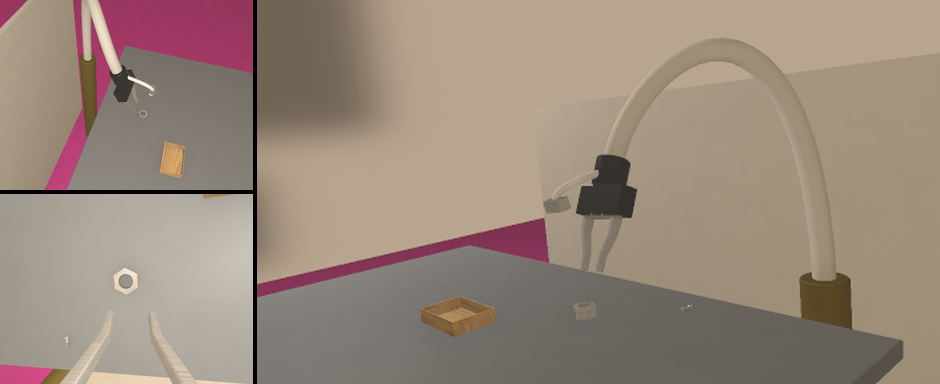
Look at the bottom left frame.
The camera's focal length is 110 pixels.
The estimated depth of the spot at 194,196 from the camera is 163 mm.
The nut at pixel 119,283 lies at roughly 182 mm from the camera.
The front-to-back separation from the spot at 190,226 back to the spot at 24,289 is 59 mm.
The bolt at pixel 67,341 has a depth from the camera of 230 mm.
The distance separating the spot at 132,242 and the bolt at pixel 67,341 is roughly 240 mm.
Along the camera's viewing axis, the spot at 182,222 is 171 mm out.
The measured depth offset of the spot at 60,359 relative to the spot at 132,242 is 62 mm.
